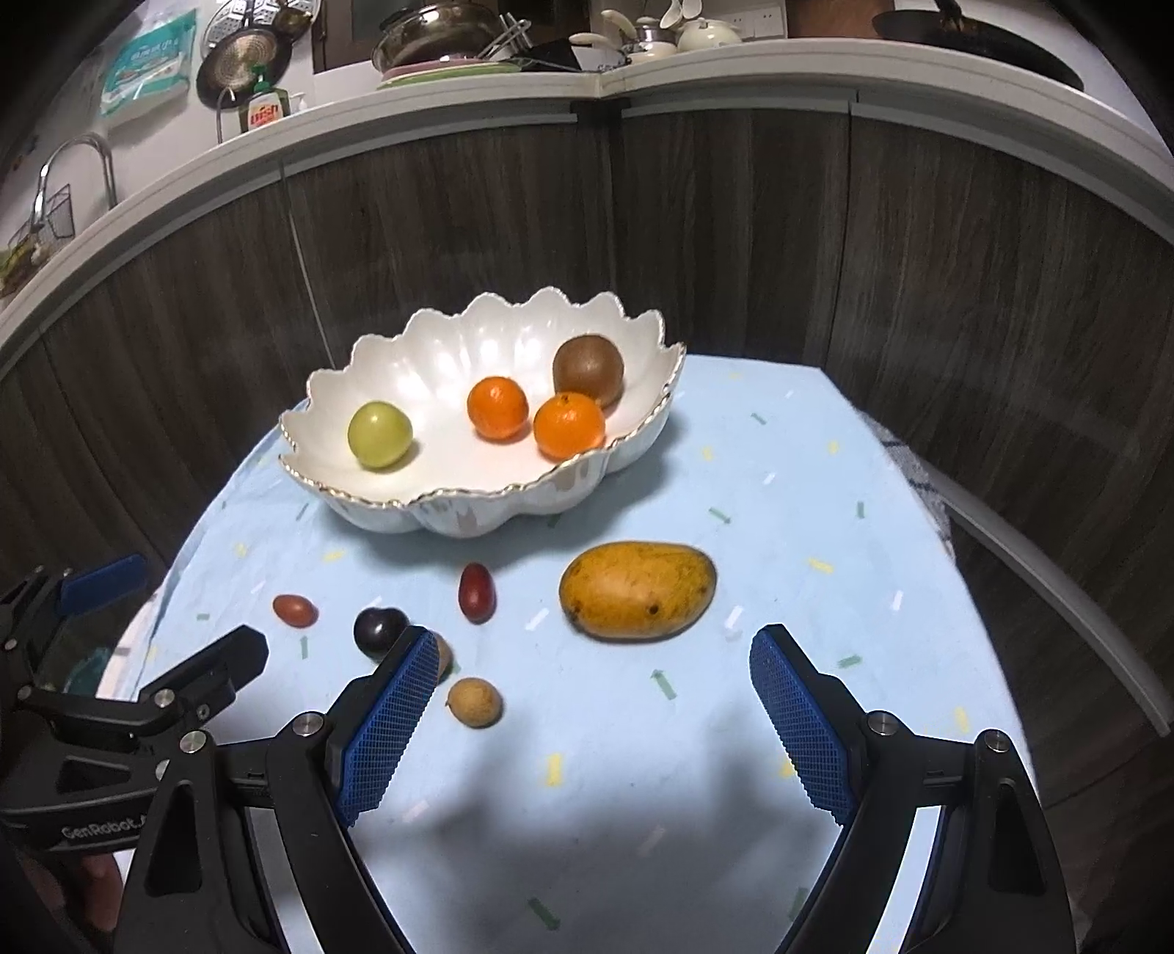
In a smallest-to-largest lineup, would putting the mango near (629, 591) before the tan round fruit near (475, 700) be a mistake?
yes
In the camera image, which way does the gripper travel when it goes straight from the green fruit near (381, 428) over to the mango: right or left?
right
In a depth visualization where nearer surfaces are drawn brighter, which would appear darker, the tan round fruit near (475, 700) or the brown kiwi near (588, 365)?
the brown kiwi
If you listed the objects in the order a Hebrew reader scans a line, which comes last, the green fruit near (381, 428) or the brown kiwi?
the green fruit
